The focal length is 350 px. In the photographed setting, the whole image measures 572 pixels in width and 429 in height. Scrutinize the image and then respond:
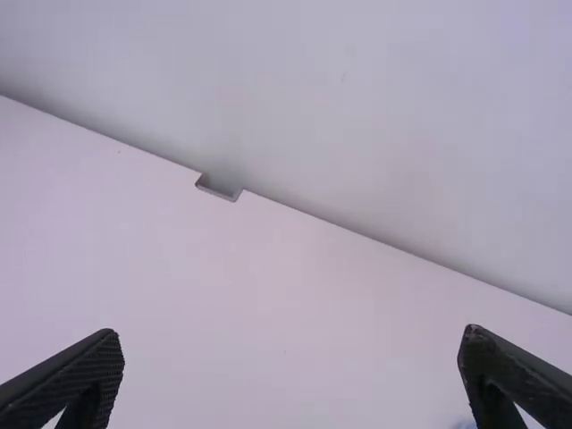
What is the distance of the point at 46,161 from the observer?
18.61 inches

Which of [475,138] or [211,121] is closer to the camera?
[475,138]

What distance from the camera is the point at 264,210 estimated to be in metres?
0.505

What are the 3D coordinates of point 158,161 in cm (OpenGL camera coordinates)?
(-19.2, 8.6, -52.2)

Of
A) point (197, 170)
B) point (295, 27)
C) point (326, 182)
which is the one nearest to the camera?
point (295, 27)

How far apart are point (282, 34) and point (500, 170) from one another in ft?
0.949

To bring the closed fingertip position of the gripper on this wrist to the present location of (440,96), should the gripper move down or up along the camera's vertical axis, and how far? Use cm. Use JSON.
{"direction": "up", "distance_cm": 16.4}

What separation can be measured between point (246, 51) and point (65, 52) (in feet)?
0.885

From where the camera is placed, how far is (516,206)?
1.405 feet

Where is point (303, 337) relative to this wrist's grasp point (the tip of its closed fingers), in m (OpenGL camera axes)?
(0.018, -0.099, -0.299)

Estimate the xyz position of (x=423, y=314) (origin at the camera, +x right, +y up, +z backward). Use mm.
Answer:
(175, -123, -449)

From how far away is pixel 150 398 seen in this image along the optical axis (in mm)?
321

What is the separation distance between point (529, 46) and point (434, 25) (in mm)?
85

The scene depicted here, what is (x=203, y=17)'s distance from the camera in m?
0.384

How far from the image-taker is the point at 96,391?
8.4 cm

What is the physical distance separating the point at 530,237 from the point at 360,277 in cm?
22.7

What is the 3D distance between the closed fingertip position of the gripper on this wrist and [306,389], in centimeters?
29.8

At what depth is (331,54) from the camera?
37.1 cm

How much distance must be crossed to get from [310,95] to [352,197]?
0.158m

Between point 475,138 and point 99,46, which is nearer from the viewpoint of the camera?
point 475,138

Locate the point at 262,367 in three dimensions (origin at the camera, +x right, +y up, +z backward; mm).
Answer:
(-26, -154, -362)

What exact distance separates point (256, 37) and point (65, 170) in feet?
1.018

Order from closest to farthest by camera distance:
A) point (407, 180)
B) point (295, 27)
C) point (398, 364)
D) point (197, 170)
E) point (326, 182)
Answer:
point (295, 27) → point (398, 364) → point (407, 180) → point (326, 182) → point (197, 170)

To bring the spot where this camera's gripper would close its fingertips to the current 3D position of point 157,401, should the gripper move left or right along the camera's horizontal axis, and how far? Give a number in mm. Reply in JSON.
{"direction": "left", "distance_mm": 120}

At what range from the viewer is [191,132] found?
505 millimetres

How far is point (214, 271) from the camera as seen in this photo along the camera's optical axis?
1.387ft
